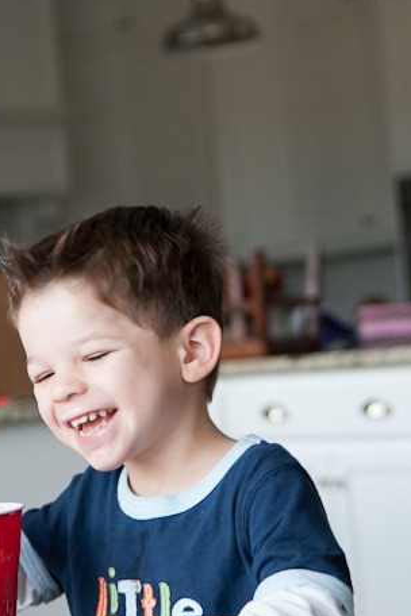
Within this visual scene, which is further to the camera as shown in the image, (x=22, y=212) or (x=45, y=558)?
(x=22, y=212)

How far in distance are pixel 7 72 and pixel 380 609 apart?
3.28 m

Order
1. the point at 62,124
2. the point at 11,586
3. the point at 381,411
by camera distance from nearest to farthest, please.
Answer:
the point at 11,586, the point at 381,411, the point at 62,124

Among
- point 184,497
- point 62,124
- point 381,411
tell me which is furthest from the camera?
point 62,124

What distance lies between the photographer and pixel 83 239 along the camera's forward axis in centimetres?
100

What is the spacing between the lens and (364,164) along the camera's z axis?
5.99 metres

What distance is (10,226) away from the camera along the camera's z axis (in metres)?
5.67

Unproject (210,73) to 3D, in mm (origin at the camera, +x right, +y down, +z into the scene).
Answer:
(23, -1136, 6322)

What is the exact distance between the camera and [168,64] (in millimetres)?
6173

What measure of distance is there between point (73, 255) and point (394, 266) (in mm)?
5221

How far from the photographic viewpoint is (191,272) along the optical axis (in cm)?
104

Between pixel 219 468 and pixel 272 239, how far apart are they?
5.36 meters

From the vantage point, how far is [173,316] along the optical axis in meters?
1.02

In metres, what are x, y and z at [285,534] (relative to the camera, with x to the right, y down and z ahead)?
(0.06, 0.16, 0.90)

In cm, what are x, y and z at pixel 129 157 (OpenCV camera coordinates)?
(-35, -70, 601)

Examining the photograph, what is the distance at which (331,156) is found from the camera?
614cm

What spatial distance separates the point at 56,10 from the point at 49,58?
0.39 meters

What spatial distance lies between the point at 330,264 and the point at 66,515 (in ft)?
17.4

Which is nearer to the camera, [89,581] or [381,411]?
[89,581]

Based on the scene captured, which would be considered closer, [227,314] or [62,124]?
[227,314]

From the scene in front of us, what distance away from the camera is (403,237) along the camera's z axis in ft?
18.4

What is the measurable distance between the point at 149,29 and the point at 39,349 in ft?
17.5

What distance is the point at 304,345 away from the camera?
136 inches
